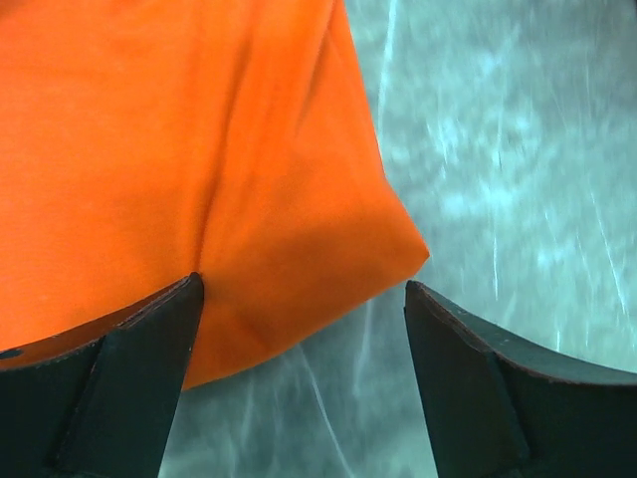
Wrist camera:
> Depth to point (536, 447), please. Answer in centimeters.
6.3 cm
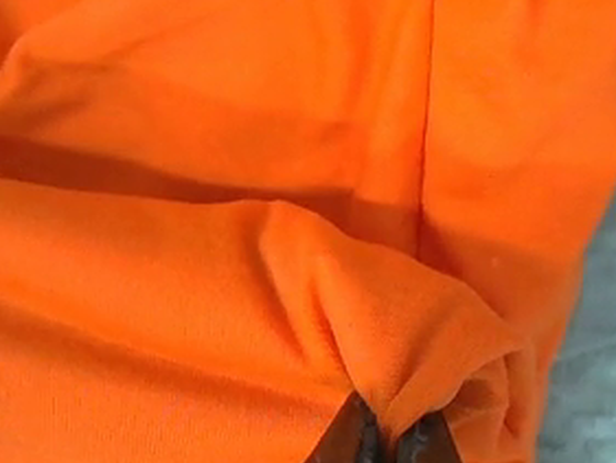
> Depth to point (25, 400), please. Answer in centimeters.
15.6 cm
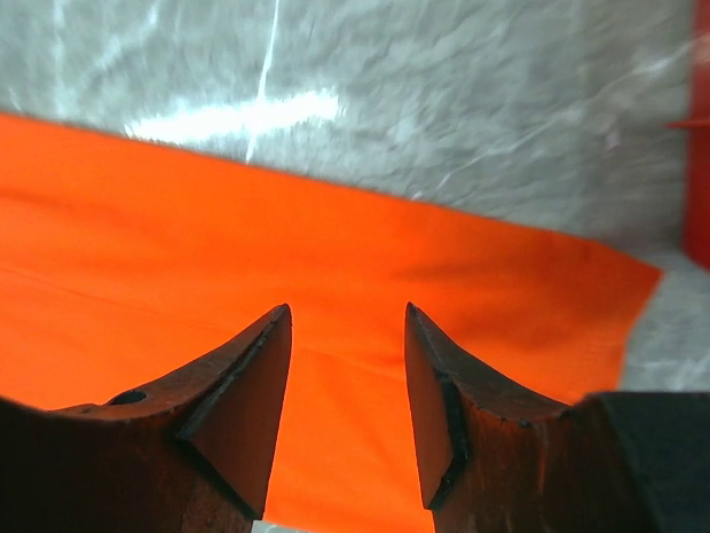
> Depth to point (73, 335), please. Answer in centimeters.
25.8 cm
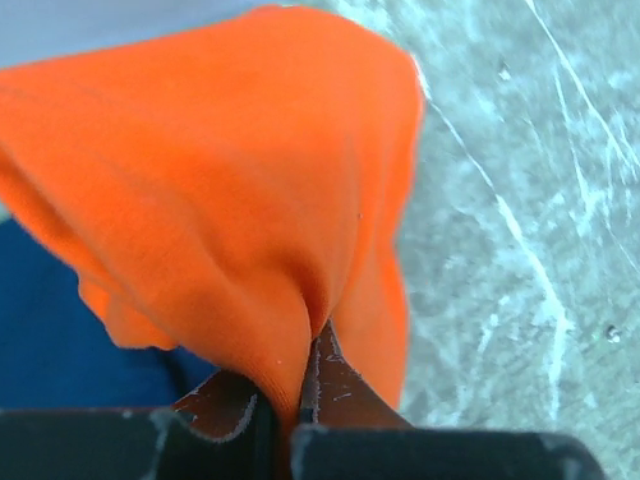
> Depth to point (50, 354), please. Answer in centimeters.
24.5 cm
